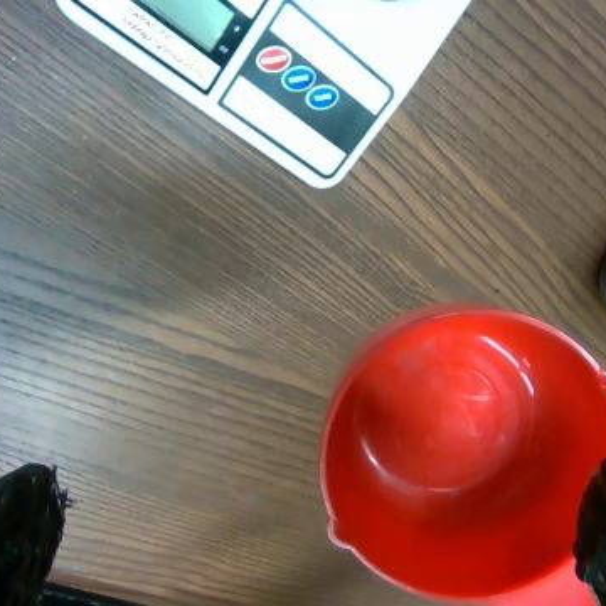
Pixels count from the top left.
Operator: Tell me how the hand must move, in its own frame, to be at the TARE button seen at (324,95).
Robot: The TCP reaches the TARE button seen at (324,95) after a tool-frame translation of 0.1 in to the left, 1.8 in up and 8.2 in forward.
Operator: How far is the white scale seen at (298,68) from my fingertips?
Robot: Around 8.4 in to the white scale seen at (298,68).
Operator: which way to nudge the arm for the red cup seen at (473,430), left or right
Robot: My answer: right.
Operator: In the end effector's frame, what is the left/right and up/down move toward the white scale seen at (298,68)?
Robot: The sideways and vertical offset from the gripper's axis to the white scale seen at (298,68) is 0.5 in to the left and 2.3 in up.
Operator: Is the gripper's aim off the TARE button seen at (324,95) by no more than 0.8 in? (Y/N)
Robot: N
